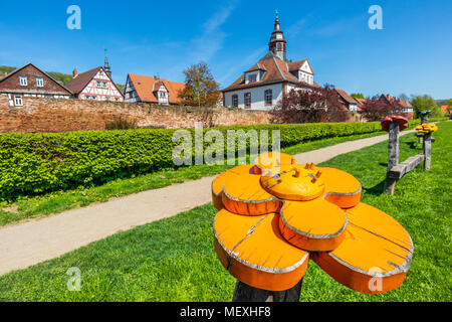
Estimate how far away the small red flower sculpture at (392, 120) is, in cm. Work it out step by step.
Endpoints: (380, 124), (408, 121)
True span: about 39.8 cm
Span in the image = sqrt((408 - 380)^2 + (124 - 121)^2) = 28 px
Focal length: about 220 px
Depth = focal length * true span / span in the image = 220 * 39.8 / 28 = 312.7 cm
